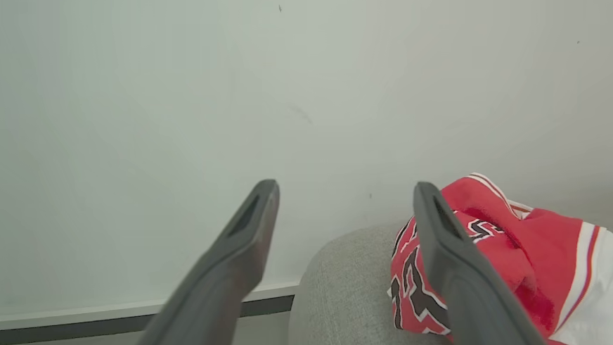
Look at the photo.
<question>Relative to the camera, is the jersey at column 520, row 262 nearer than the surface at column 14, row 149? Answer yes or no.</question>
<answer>yes</answer>
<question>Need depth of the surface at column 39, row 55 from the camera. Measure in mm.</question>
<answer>Approximately 527 millimeters.</answer>
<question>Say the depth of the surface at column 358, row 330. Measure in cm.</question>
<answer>Maybe 28.3 centimeters.</answer>
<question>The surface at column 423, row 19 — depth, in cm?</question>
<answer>54.1 centimeters.</answer>
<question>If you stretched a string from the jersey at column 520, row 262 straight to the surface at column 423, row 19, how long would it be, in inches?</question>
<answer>That's roughly 18.6 inches.</answer>
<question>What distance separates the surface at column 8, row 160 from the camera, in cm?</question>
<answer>Around 58.1 centimeters.</answer>
